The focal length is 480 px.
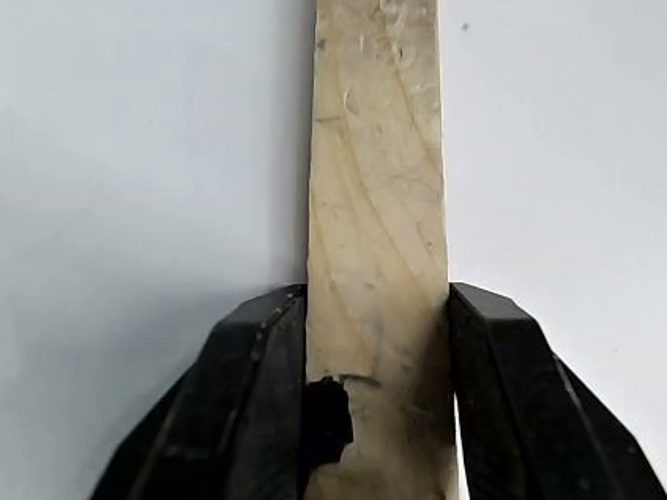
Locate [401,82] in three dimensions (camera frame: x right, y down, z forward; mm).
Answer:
(15, -36, 105)

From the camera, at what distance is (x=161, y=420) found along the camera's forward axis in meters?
0.062

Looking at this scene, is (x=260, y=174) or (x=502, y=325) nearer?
(x=502, y=325)

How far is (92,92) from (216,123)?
0.025m

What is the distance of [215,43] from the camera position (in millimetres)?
115

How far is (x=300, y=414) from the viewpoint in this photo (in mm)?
84

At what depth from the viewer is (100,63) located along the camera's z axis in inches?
4.23

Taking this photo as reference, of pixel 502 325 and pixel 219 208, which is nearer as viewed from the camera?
pixel 502 325

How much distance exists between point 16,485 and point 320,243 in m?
0.068

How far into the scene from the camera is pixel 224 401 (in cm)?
6.1

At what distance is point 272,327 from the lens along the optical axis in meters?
0.073

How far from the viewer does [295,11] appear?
0.407 feet

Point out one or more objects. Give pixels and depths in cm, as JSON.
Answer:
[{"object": "short crossbar", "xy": [376, 126], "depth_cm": 10.2}]

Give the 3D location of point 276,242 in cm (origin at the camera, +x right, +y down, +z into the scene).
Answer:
(-1.2, -0.2, 10.5)

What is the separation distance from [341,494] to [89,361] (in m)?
0.052

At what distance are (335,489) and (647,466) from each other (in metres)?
0.049

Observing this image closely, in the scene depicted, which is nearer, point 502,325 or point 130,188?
point 502,325

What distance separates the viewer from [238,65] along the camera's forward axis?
0.378 feet
